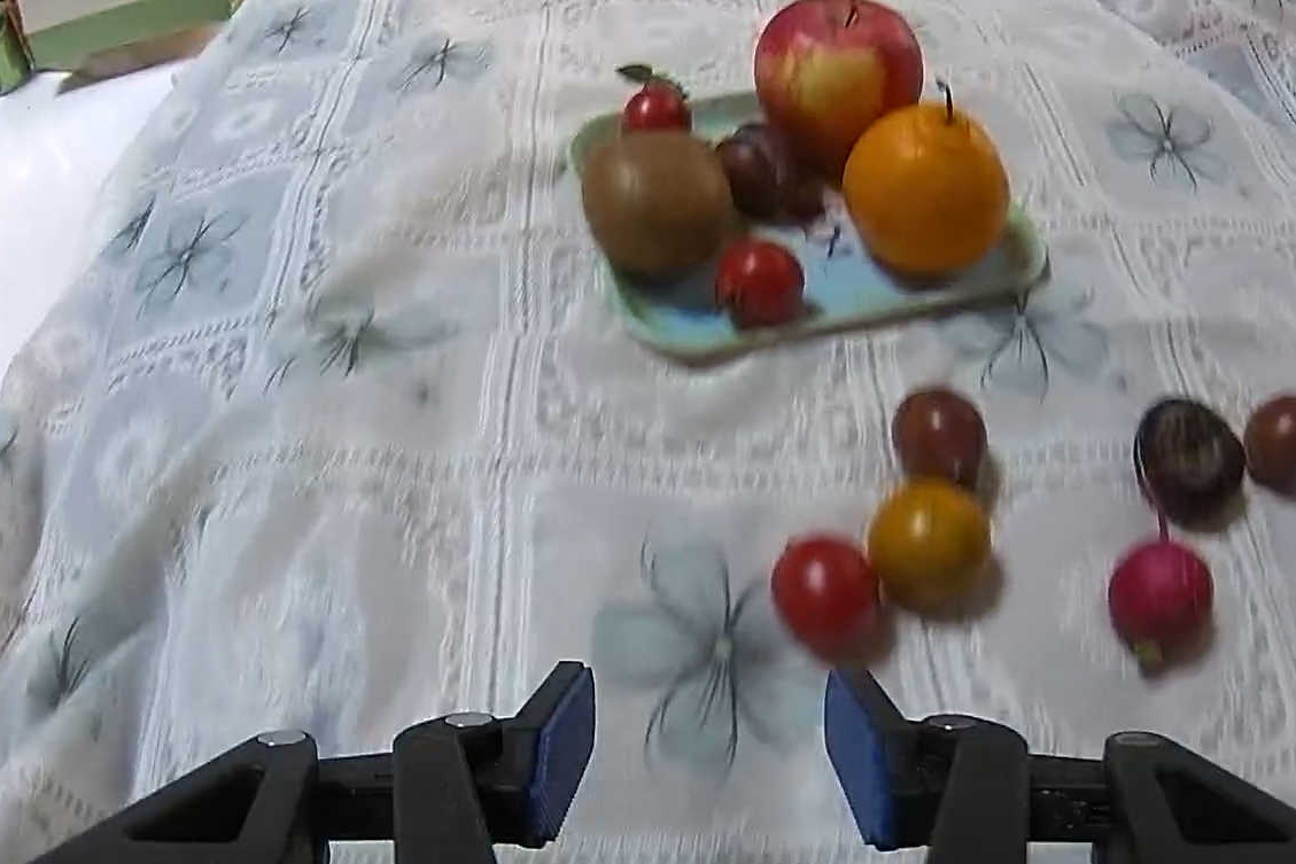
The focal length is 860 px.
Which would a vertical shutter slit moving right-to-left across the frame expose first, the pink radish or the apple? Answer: The pink radish.
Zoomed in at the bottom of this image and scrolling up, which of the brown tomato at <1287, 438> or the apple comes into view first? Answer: The brown tomato.
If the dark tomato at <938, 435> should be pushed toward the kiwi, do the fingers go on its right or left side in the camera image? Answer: Right.
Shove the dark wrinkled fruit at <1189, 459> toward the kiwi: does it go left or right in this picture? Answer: Left.
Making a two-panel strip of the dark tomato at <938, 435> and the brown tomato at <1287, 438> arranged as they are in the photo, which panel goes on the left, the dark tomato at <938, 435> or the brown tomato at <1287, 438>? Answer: The dark tomato.
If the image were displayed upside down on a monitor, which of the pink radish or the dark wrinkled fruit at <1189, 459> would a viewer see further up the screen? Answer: The pink radish.
